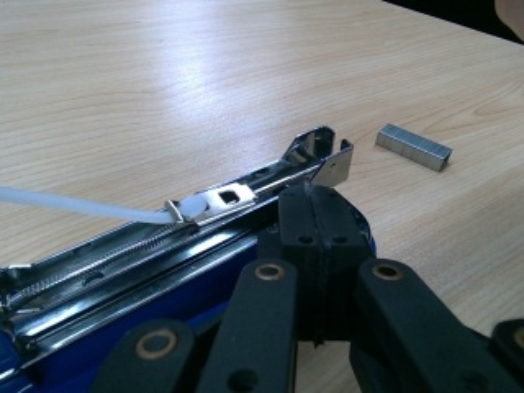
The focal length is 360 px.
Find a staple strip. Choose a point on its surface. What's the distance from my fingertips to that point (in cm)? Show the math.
Where the fingertips would meet: at (300, 220), depth ≈ 11.4 cm
Staple strip: at (406, 143), depth ≈ 18.0 cm
Ahead = object depth - fingertip depth = 18.0 - 11.4 = 6.6 cm
Right of the fingertips ≈ 6.0 cm
Down from the fingertips ≈ -3.5 cm
Distance = √(ahead² + right² + down²) = √(6.6² + 6.0² + (-3.5)²) = 9.6 cm
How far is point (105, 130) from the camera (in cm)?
19.0
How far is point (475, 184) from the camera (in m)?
0.169
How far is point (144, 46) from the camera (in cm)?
29.2
